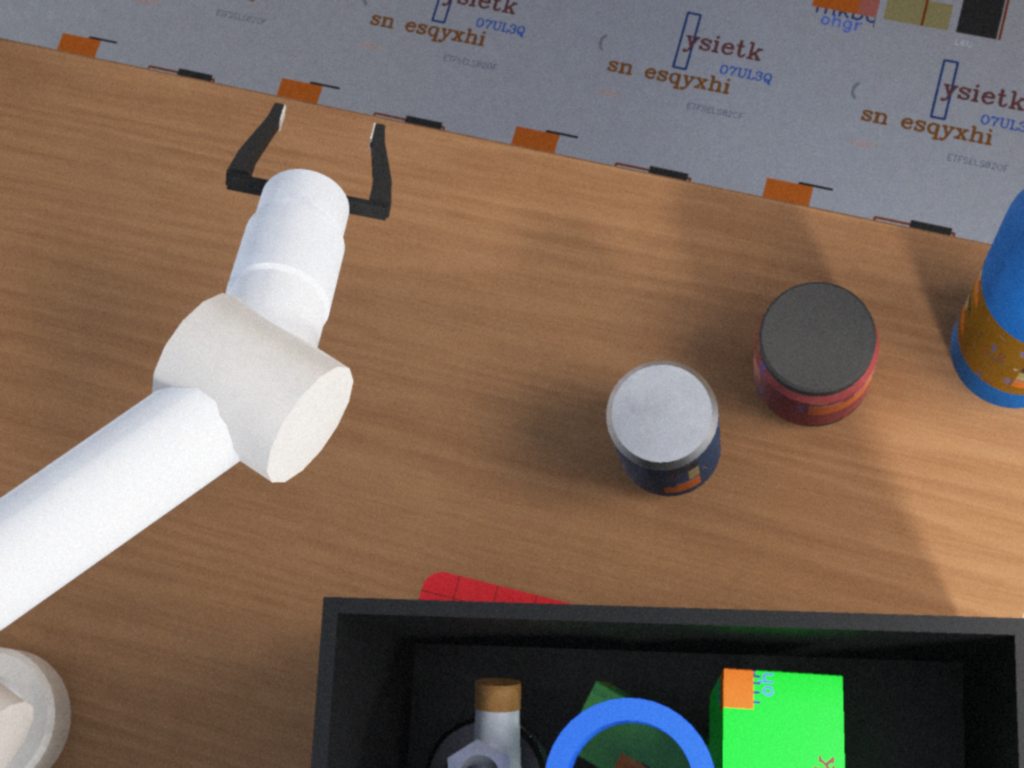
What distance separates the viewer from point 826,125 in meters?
2.100

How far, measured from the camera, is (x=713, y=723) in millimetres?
961

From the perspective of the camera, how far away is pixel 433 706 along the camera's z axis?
1094 mm

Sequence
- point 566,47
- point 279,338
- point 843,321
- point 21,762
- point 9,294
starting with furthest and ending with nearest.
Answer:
point 566,47, point 9,294, point 21,762, point 843,321, point 279,338

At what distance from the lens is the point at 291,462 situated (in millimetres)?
887

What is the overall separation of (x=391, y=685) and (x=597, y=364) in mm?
282

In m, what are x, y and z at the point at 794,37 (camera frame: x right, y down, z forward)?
(0.393, -0.482, 2.138)

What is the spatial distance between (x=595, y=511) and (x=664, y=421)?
130 millimetres

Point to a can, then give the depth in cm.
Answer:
(665,427), 101.0 cm

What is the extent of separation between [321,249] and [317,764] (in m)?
0.308

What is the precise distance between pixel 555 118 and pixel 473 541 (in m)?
1.151

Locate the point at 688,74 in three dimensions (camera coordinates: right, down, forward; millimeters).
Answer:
(247, -433, 2149)

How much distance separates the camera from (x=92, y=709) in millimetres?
1135

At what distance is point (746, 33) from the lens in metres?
2.151

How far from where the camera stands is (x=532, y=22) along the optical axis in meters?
2.204

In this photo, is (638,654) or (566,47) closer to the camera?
(638,654)

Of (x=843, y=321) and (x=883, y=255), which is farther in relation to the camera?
(x=883, y=255)

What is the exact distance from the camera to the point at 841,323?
3.358 ft
